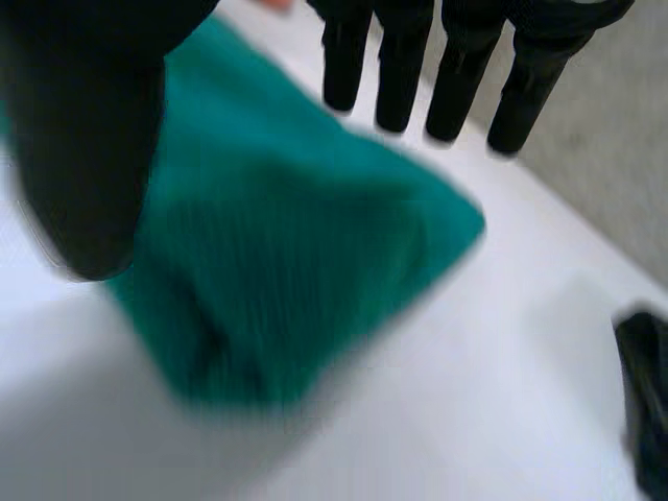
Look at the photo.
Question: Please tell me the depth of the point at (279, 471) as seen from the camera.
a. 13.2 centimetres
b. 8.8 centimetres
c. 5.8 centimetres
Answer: a

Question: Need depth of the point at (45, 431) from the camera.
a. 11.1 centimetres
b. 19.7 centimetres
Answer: a

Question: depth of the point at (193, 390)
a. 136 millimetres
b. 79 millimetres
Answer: a

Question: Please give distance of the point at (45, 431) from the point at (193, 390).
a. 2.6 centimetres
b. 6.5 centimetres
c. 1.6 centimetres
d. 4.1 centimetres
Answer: d

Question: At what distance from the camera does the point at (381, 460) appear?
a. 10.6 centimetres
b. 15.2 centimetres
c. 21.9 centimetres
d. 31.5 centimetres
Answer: b

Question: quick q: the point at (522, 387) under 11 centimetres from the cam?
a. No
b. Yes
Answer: a

